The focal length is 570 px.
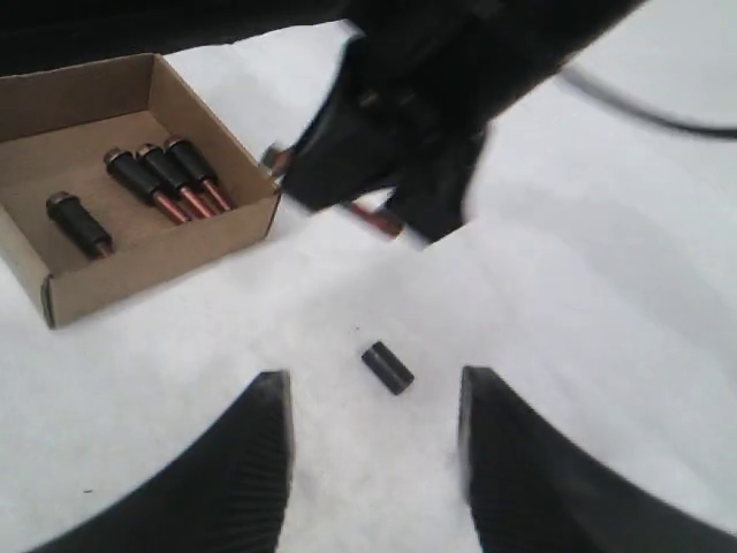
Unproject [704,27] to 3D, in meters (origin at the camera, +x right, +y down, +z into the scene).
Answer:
(0.329, -0.221, 0.564)

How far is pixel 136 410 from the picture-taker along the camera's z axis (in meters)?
0.301

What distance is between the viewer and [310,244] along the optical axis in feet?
1.367

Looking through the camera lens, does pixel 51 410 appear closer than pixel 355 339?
Yes

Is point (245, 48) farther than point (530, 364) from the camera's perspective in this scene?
Yes

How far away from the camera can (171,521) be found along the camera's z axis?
0.067m

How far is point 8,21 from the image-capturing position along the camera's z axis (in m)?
0.470

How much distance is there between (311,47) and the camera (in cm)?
58.9

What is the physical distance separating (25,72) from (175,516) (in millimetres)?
472

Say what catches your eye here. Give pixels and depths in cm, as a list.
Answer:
- cardboard box (162, 259): 33.6 cm
- counter (599, 289): 49.5 cm
- loose sleeve (388, 366): 35.5 cm

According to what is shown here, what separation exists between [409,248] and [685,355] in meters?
0.250

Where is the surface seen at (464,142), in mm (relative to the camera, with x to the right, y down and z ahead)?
(39, -45, 232)

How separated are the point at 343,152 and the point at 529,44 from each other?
0.260 ft

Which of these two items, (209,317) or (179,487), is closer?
(179,487)

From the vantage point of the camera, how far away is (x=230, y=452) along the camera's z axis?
84 mm

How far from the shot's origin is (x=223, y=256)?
383mm

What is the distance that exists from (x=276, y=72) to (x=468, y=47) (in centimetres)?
38.1

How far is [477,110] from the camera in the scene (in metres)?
0.213
